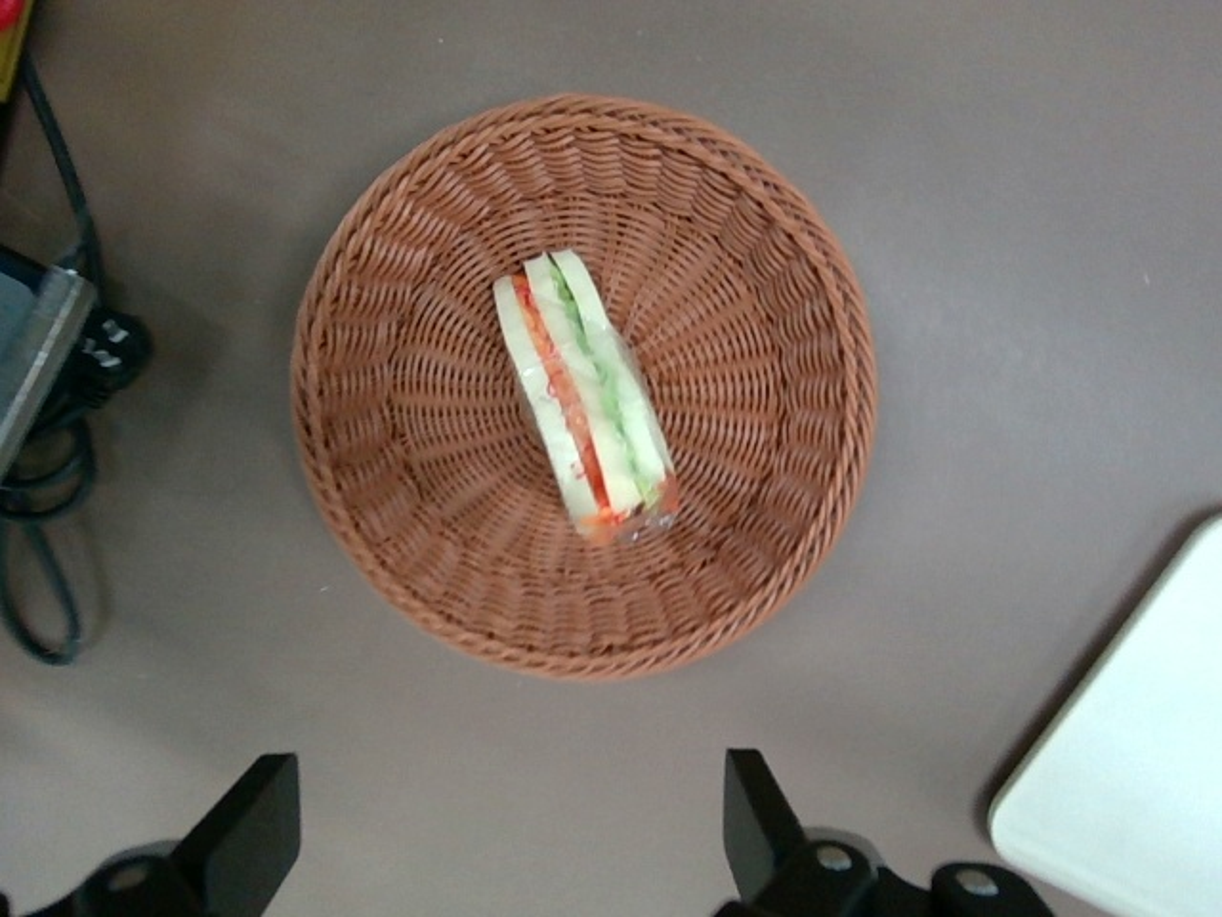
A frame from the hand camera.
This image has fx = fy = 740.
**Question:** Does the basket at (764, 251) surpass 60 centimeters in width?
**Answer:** no

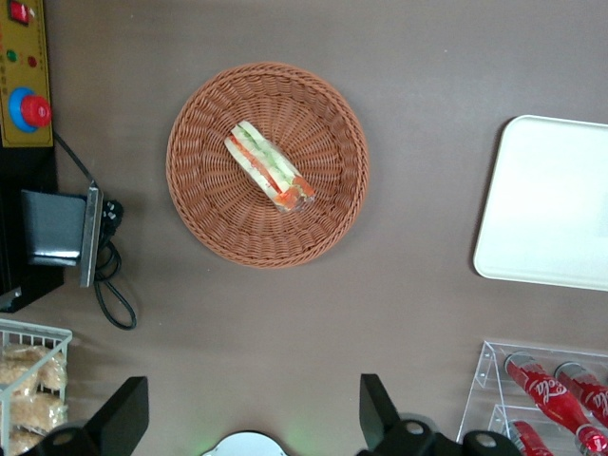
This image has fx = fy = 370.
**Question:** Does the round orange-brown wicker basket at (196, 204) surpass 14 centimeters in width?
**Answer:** yes

